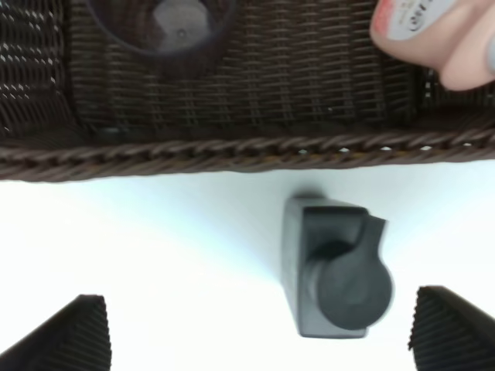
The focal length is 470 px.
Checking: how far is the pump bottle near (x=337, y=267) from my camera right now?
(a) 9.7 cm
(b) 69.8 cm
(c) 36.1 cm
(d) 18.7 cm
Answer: d
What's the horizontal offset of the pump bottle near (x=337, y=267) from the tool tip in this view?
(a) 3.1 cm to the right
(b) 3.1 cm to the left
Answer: a
